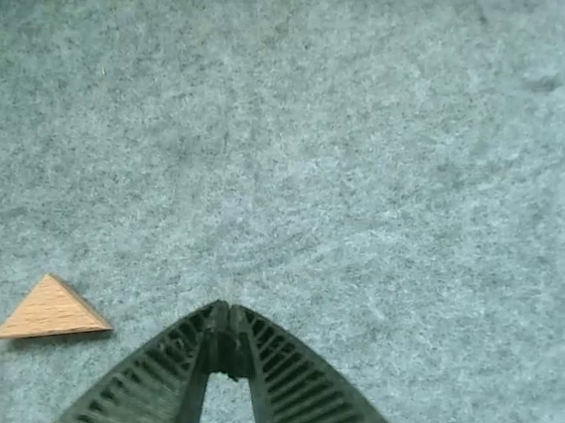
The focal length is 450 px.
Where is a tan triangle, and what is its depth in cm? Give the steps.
Pixel: (52, 311)
Edges: (46, 274), (51, 333)
Size in the image = sqrt((51 - 46)^2 + (333 - 274)^2) = 59 px
Actual size: about 2.4 cm
Distance = focal length * actual size / size in the image = 450 * 2.4 / 59 = 18.3 cm
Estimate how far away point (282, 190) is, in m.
0.190
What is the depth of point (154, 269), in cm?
18.8
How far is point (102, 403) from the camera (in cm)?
8.5
